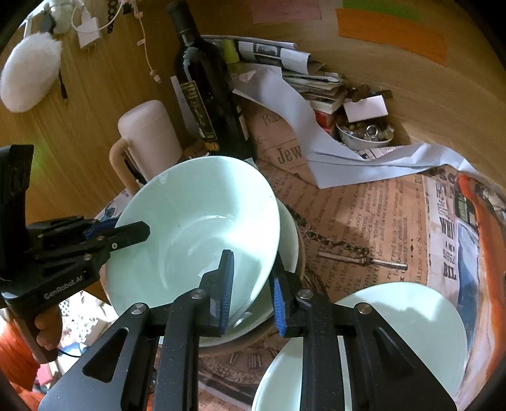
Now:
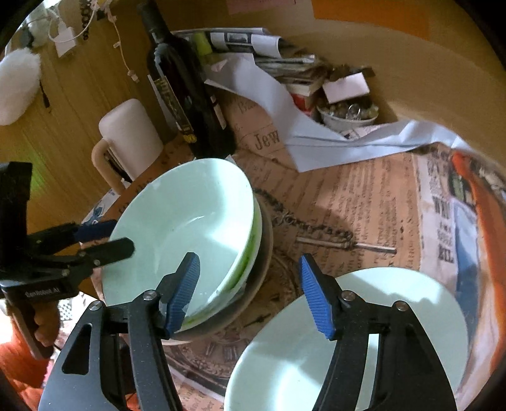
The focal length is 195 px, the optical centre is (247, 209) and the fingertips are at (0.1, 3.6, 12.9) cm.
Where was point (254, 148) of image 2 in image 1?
[276, 161]
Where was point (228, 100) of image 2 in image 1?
[252, 111]
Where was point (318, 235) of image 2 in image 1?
[338, 251]
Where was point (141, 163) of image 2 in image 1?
[158, 166]
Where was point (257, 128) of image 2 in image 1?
[280, 142]
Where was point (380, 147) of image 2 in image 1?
[394, 167]
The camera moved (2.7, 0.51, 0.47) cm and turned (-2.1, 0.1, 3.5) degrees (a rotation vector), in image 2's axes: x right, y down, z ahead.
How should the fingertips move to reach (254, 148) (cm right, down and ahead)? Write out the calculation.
In image 1: (276, 161)
Lens distortion: small
Corrected for the turn = (276, 161) rotated by (2.1, -0.1, -3.5) degrees = (273, 152)
Disparity in x = 273 − 254 = 19 px
Pixels from centre = 273 − 247 = 26 px
Depth = (focal length × move right − pixels from centre × move ahead) / disparity = (195 × 2.7 − 26 × 0.47) / 19 = (526.5 − 12.22) / 19 = 514.28 / 19 = 27.1 cm
Right of the camera ≈ 1.0 cm
Down from the camera ≈ -8.7 cm
From the fingertips = (right, down, depth) − fingertips = (1.0, -8.7, 27.1) − (0.1, 3.6, 12.9) = (0.9, -12.3, 14.2) cm
Is that point where the fingertips would close? no
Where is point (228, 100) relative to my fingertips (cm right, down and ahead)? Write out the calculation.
In image 1: (252, 111)
Lens distortion: too large to triangulate
Depth by eye ≈ 26.2 cm
Right of the camera ≈ -2.9 cm
Down from the camera ≈ -16.6 cm
From the fingertips = (right, down, depth) − fingertips = (-2.9, -16.6, 26.2) − (0.1, 3.6, 12.9) = (-3.0, -20.2, 13.3) cm
Is that point where the fingertips would close? no
